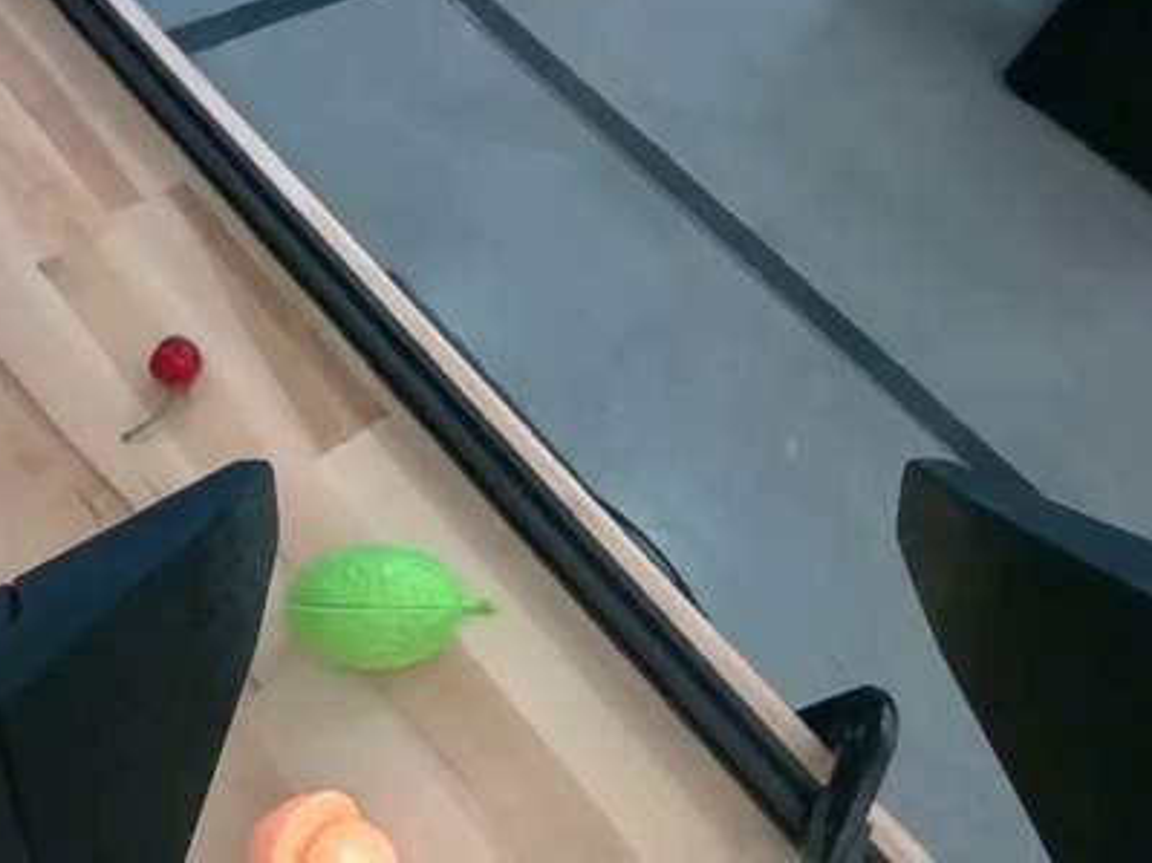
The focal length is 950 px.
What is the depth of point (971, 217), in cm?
204.9
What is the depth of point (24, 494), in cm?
39.2
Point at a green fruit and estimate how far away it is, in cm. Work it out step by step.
Pixel: (379, 604)
Edges: (287, 607), (492, 607)
Span in pixels = 492 − 287 = 205 px
Real span ≈ 8.2 cm
Distance from the camera = focal length × real span ÷ span in pixels = 950 × 8.2 ÷ 205 = 38.0 cm
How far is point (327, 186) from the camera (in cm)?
163.4
